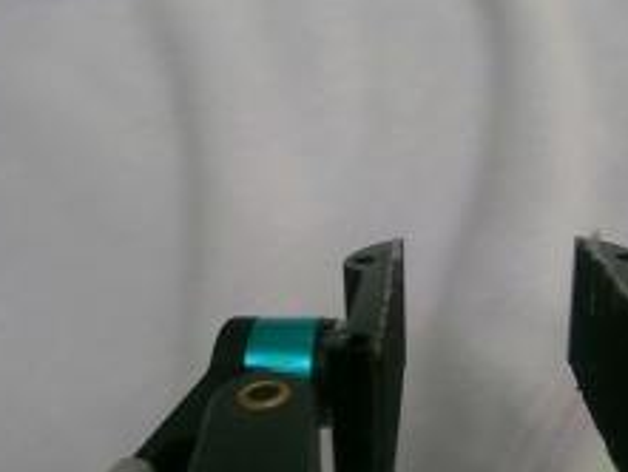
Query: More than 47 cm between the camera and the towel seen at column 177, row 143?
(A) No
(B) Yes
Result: A
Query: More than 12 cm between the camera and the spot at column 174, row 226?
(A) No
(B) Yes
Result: B
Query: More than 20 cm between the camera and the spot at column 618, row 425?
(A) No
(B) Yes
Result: A
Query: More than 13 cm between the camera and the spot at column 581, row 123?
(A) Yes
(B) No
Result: A
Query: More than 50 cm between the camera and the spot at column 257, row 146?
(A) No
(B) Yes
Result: A
